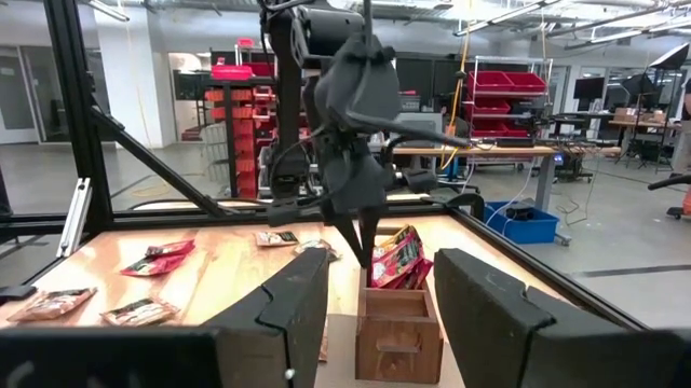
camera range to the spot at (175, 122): 4428 mm
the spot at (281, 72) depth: 592 mm
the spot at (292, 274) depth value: 79 mm
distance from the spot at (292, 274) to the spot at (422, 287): 357 mm
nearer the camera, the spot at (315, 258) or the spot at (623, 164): the spot at (315, 258)
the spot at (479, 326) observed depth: 75 mm
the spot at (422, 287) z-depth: 409 mm
